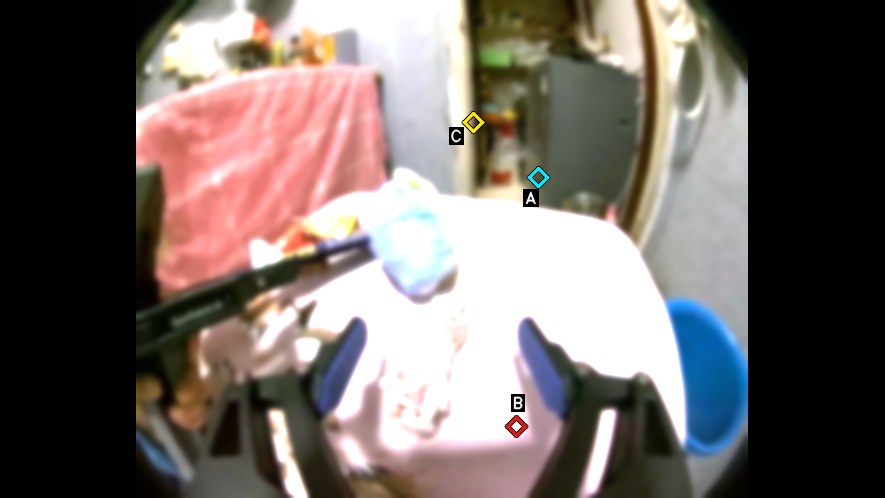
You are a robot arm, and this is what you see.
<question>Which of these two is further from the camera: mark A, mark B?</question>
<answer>mark A</answer>
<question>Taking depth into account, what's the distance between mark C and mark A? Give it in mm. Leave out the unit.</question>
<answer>622</answer>
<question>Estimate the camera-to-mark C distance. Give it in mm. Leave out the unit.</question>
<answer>650</answer>
